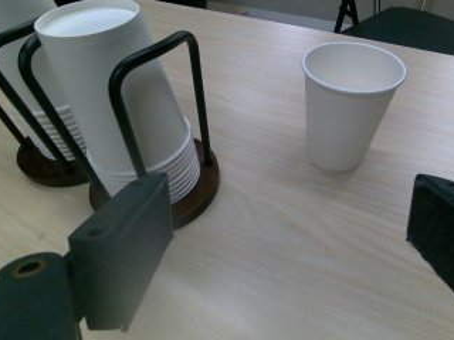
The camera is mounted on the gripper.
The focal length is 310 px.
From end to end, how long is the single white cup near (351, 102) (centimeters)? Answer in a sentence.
The physical length of the single white cup near (351, 102) comes to roughly 10 centimeters.
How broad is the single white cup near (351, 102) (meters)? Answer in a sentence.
From the image, the width of the single white cup near (351, 102) is estimated at 0.06 meters.
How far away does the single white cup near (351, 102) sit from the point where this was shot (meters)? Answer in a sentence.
The single white cup near (351, 102) appears at a camera distance of 0.21 meters.
